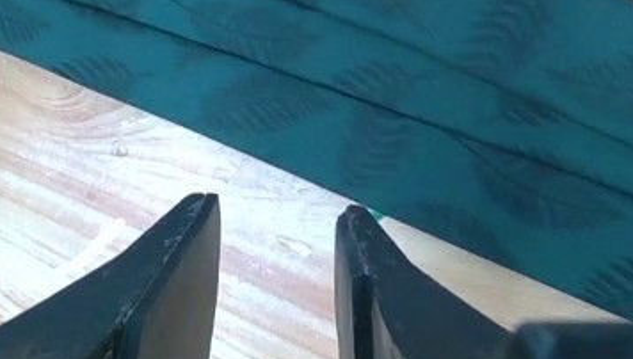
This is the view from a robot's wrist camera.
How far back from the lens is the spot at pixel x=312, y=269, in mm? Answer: 222
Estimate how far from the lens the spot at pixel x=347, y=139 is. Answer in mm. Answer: 209
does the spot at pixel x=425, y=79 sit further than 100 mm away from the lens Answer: yes
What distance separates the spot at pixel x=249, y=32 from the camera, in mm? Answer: 213
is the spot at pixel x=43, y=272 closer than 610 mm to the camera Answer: yes
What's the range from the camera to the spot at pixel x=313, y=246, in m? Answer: 0.221
